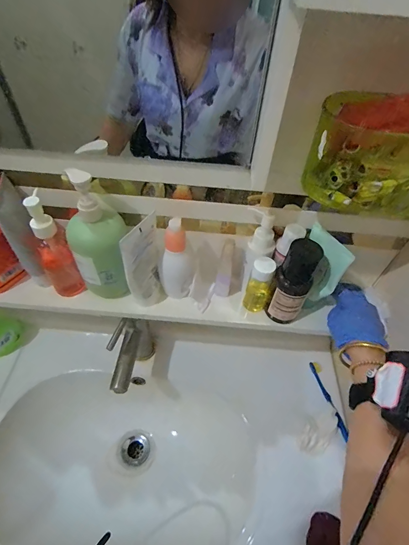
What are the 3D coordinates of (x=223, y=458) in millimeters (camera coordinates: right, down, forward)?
(38, 374, 613)

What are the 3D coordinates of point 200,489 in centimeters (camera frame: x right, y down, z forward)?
(-0.8, 42.5, 59.5)

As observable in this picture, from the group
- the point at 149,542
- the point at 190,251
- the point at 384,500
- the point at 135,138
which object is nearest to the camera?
the point at 384,500

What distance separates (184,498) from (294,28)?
2.383ft

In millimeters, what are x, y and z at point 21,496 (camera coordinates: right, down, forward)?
(-331, 405, 549)

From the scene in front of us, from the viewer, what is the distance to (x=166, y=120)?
76.4cm

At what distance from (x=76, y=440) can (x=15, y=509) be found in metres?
0.134

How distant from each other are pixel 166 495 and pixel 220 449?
0.441ft

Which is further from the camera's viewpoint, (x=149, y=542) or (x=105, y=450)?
(x=105, y=450)

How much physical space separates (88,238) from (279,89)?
11.30 inches

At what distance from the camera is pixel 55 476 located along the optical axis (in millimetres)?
584

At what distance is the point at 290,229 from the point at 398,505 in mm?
307

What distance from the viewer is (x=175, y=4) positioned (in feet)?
2.151

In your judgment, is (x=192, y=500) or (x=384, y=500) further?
(x=192, y=500)

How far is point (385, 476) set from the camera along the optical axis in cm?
26.5

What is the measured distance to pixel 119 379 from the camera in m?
0.494

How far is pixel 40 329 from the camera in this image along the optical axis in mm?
668

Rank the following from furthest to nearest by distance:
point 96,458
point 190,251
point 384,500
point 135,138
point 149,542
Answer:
1. point 135,138
2. point 96,458
3. point 149,542
4. point 190,251
5. point 384,500

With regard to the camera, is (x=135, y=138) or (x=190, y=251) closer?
(x=190, y=251)

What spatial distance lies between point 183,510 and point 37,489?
0.275 metres

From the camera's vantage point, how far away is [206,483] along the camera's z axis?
0.599m

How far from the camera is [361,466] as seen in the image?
289mm

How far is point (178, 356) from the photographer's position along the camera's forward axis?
66.8 centimetres
